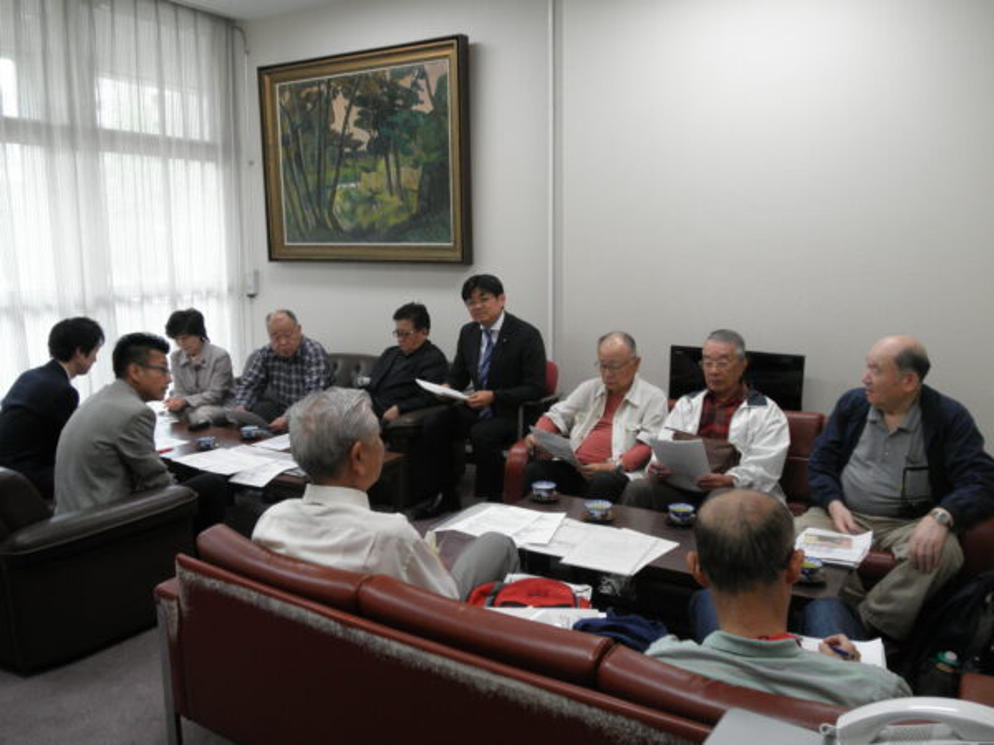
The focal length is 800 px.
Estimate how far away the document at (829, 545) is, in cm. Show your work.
Edge pixels: (795, 544), (870, 549)
Real size ≈ 23.0 cm
Size in the image = √((870 − 795)² + (549 − 544)²) = 75 px
Depth = focal length × real size ÷ size in the image = 800 × 23.0 ÷ 75 = 245.3 cm
